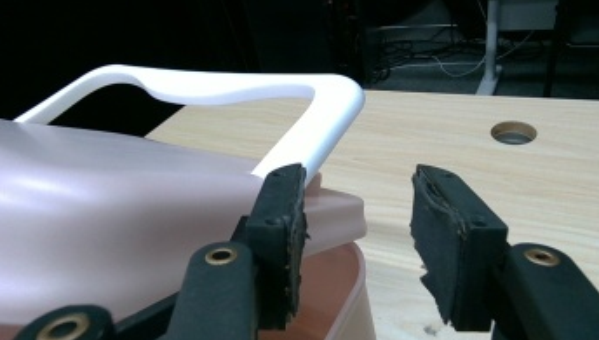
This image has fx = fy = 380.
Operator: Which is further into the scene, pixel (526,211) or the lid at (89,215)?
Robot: That's pixel (526,211).
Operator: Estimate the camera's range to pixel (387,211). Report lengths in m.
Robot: Around 0.380 m.
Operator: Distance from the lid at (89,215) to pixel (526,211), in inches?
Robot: Just about 14.1 in.
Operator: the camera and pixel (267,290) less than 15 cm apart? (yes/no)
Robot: Yes.
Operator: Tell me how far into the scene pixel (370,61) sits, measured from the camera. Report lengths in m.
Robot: Around 1.864 m.
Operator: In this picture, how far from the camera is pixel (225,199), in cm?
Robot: Depth: 10.7 cm.
